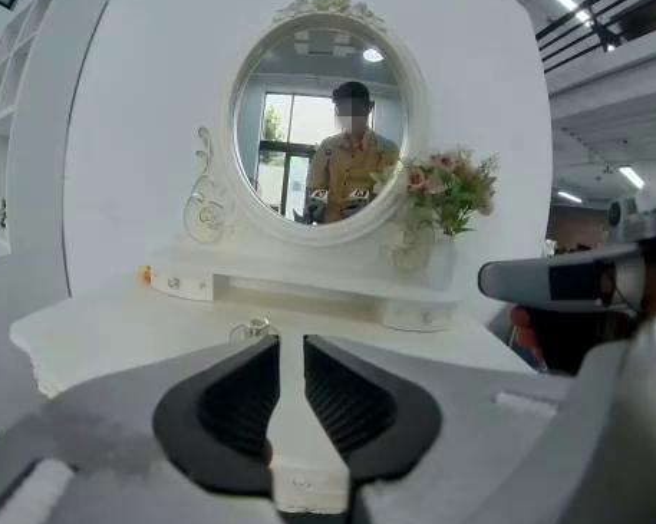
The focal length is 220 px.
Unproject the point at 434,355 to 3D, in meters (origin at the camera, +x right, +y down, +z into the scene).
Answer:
(0.212, 0.188, 0.416)

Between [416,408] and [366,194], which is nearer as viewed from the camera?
[416,408]

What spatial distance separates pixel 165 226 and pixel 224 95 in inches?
15.32

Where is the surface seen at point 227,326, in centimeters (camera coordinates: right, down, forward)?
(-18.8, 13.1, 38.9)

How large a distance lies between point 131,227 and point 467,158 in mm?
892

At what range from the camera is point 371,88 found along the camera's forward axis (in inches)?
18.21

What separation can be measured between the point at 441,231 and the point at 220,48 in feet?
2.458

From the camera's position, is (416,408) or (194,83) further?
(194,83)

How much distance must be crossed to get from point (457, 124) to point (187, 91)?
2.463ft

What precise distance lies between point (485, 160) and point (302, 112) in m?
0.538

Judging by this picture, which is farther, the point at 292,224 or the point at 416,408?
the point at 292,224

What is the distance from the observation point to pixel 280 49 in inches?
15.65

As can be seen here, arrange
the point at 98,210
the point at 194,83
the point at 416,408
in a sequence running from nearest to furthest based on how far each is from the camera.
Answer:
the point at 416,408
the point at 194,83
the point at 98,210

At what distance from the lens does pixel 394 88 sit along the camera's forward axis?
0.459 metres

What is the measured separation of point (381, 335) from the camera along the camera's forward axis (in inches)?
18.23

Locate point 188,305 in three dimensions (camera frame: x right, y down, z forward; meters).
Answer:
(-0.297, 0.105, 0.415)

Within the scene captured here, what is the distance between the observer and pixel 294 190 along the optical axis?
0.526 m

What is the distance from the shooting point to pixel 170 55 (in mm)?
343

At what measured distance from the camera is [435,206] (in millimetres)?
435

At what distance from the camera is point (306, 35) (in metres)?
0.391

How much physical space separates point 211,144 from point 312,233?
340 mm

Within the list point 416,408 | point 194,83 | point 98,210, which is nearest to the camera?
point 416,408

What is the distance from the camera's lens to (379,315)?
51.8 centimetres
